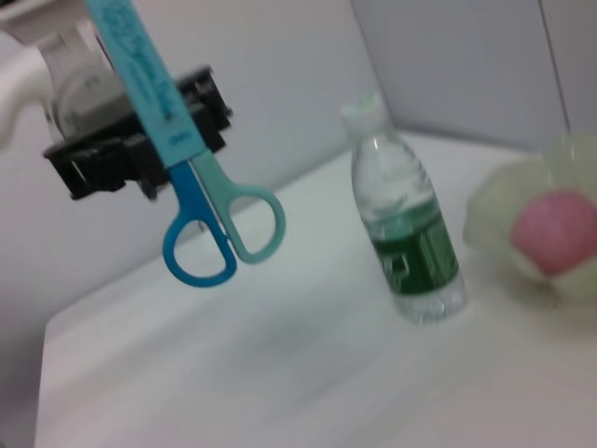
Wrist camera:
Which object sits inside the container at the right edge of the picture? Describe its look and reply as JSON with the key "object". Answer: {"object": "a round pink object"}
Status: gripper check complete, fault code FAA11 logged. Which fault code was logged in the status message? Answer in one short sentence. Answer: The logged fault code was FAA11.
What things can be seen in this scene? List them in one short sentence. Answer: There are blue and teal scissors, a clear bottle with a green label, a pale bowl, a round pink object, a white table and some black and white robot hardware.
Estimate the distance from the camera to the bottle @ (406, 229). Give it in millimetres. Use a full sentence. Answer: The z-distance from the camera to the bottle @ (406, 229) is 417 millimeters.
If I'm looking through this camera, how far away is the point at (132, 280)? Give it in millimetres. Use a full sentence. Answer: The photo places the point at (132, 280) at a depth of 806 millimeters.
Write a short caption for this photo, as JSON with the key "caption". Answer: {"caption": "Blue and teal scissors above a white table with a water bottle and a pale bowl"}
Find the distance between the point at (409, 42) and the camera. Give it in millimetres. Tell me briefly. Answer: The depth of the point at (409, 42) is 784 millimeters.
